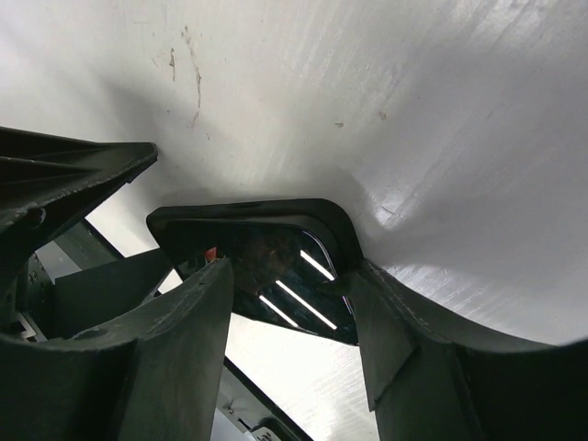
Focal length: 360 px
<question>Which of these is closer to the viewer: the surface at 112,68 or the surface at 413,53?</question>
<answer>the surface at 413,53</answer>
<question>Estimate how far from the lens the surface at 286,395 is. In cm, please.</question>
<answer>approximately 27.3 centimeters</answer>
<question>Give me the direct distance from the surface at 504,208 to the surface at 286,395. In cm, please.</question>
<answer>approximately 22.8 centimeters</answer>
<question>If I drew a straight line from the surface at 413,53 to the surface at 112,68, how long would it be? In cm, please.</question>
<answer>approximately 15.8 centimeters</answer>
<question>How far is the surface at 543,303 to the surface at 220,422? In cm, please.</question>
<answer>approximately 44.8 centimeters</answer>
